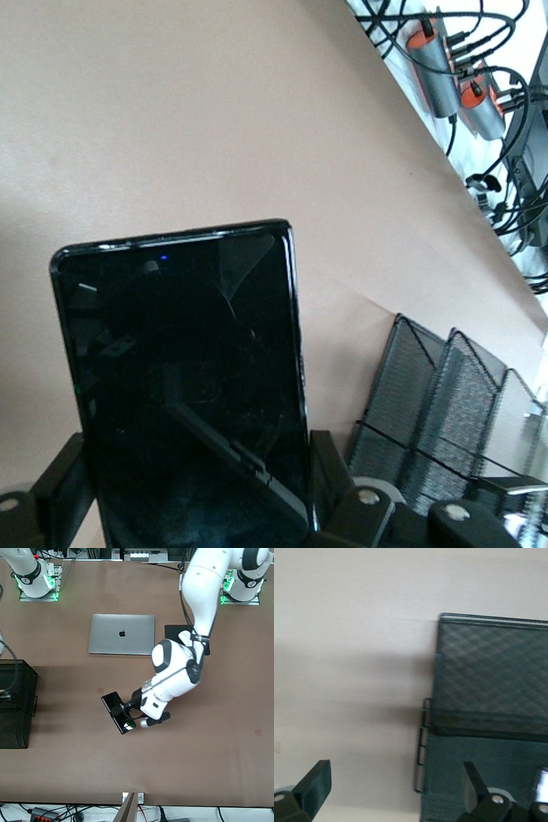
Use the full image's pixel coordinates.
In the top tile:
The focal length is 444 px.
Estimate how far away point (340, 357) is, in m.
0.464
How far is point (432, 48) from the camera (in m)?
0.439
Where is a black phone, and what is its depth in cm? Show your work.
Pixel: (184, 388)
Edges: (76, 402), (304, 382)
Size in pixels = √((304 - 76)² + (402 - 382)²) = 229 px
True size ≈ 6.9 cm
Depth = focal length × true size / size in pixels = 444 × 6.9 / 229 = 13.4 cm
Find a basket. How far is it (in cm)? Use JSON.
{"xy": [444, 388], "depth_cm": 51.3}
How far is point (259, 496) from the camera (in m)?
0.141
